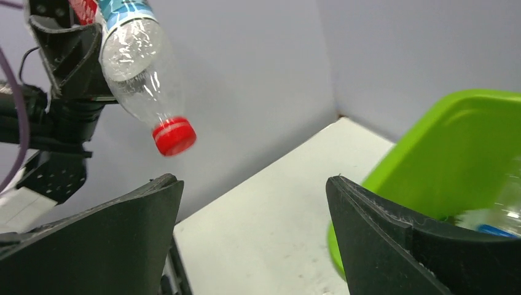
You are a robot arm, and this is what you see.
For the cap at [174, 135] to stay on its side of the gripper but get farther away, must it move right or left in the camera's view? left
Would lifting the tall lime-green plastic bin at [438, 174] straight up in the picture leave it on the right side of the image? yes
